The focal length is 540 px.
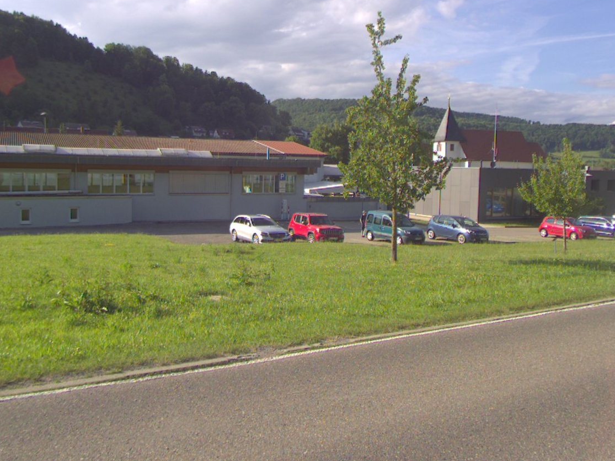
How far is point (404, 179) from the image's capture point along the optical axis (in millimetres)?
17160

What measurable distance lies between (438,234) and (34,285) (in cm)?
3018

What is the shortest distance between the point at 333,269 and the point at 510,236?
2495cm

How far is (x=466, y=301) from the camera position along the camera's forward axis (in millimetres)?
8115

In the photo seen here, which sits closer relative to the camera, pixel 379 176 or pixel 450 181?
pixel 379 176

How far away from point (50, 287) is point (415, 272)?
7.83m

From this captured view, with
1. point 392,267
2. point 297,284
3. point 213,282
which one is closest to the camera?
point 213,282

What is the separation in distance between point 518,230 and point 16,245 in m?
34.2

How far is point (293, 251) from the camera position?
767 inches

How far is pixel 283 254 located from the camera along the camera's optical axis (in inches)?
712

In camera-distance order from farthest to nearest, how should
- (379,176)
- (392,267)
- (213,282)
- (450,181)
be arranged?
(450,181), (379,176), (392,267), (213,282)

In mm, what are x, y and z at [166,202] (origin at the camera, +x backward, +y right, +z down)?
(-40358, -10710, -2030)

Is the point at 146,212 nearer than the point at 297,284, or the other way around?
the point at 297,284

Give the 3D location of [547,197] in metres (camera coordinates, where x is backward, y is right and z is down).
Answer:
(-23.16, 9.59, -1.32)

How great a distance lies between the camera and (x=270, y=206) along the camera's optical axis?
147 feet

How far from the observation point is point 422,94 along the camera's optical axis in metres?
16.6

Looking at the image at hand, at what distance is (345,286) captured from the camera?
34.5ft

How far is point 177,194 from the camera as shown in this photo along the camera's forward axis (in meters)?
40.7

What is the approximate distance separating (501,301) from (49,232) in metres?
24.6

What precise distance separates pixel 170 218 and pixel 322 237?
56.2 feet

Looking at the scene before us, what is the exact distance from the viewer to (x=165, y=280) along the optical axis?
32.5 feet

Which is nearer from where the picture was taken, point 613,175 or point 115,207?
point 115,207

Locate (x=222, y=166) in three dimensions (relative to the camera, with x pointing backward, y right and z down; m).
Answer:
(-42.20, -6.74, -4.85)
